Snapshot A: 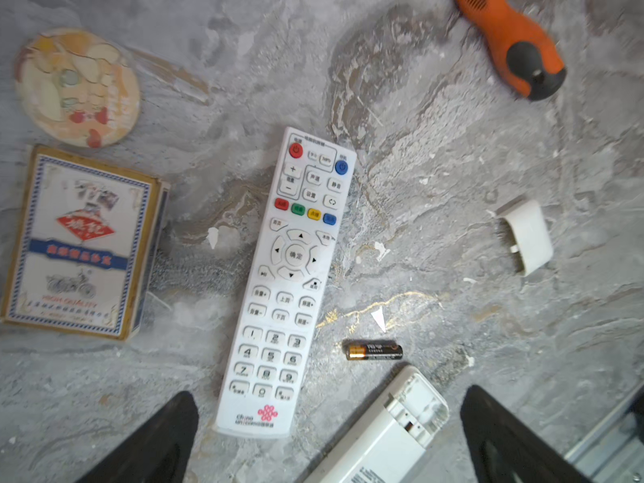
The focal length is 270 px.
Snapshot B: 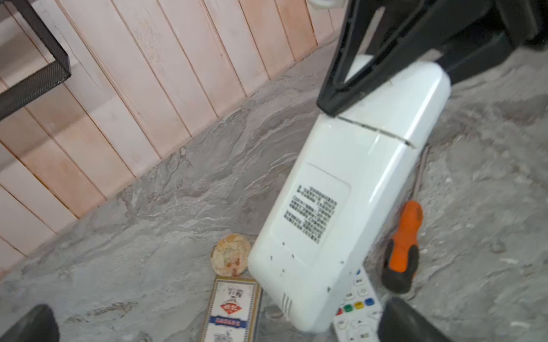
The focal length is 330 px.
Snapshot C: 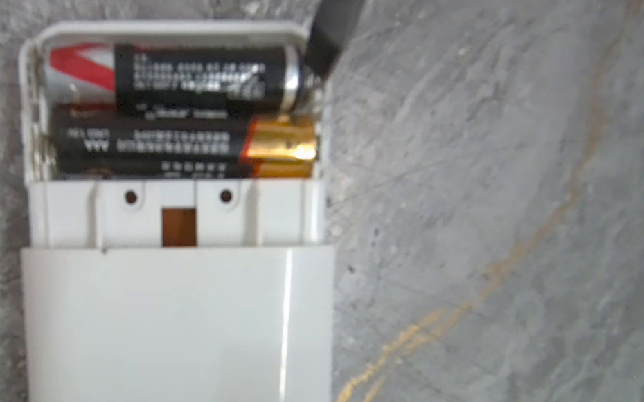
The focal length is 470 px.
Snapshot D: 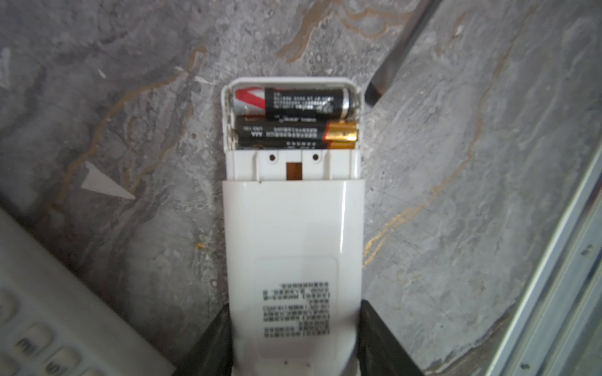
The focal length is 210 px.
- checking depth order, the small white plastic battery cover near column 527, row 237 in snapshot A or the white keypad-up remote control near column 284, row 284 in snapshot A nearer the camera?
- The white keypad-up remote control
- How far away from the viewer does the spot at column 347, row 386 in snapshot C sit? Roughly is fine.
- About 10 centimeters
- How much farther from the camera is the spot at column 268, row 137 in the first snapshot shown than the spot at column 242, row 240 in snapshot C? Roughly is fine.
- 10 centimeters
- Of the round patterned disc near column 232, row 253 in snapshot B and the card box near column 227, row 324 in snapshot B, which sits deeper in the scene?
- The round patterned disc
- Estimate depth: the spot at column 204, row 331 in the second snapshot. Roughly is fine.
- About 38 centimeters
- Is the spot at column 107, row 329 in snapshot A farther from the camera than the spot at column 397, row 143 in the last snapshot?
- Yes
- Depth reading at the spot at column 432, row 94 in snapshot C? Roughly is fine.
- About 11 centimeters
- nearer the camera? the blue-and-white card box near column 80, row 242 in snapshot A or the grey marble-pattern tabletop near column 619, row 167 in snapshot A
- The blue-and-white card box
